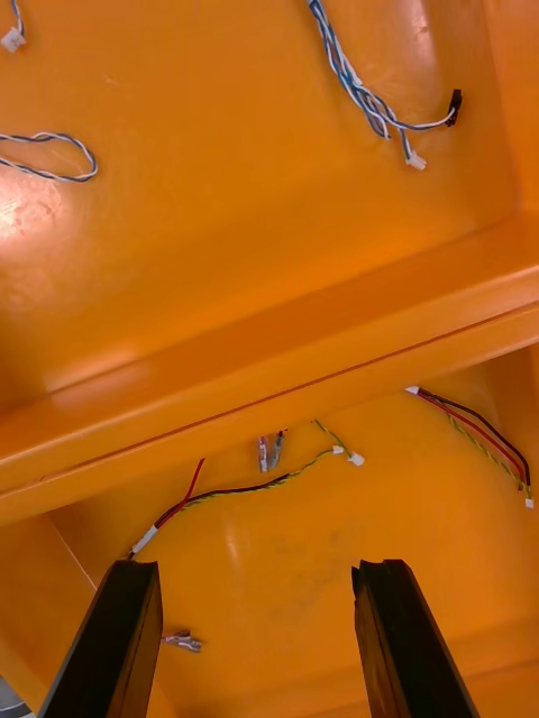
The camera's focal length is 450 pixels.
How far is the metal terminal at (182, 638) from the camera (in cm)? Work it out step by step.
Actual span ≈ 2.4 cm
Edge pixels: (167, 634), (201, 644)
Span in pixels = √((201 − 167)² + (644 − 634)²) = 35 px
Depth = focal length × actual span ÷ span in pixels = 450 × 2.4 ÷ 35 = 30.9 cm
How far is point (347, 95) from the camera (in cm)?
20.1
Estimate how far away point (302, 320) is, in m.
0.204
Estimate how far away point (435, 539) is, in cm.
28.0
